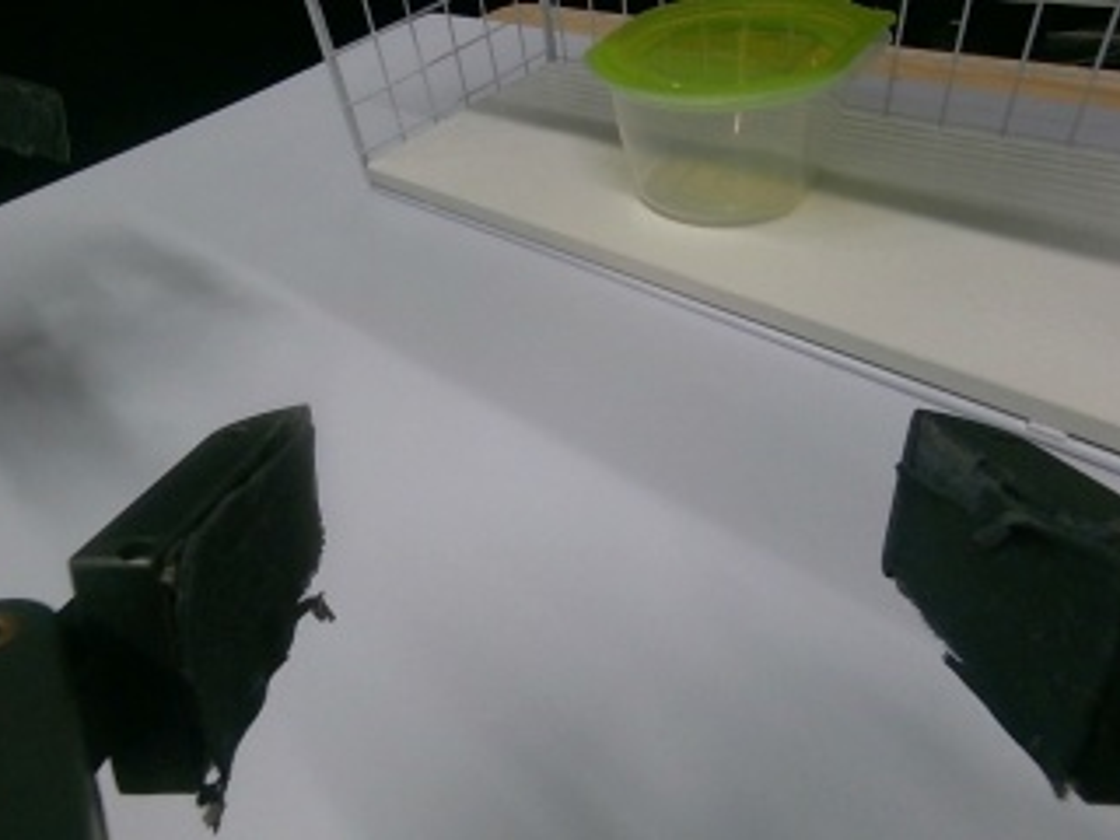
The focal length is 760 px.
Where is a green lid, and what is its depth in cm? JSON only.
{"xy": [722, 54], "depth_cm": 29.2}
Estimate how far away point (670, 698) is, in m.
0.188
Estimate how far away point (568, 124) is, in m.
0.403
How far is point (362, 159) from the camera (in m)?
0.409
